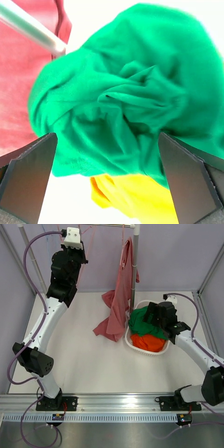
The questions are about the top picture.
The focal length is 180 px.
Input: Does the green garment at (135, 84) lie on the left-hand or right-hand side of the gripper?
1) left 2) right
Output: 2
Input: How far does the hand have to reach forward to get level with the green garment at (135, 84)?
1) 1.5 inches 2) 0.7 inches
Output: 1
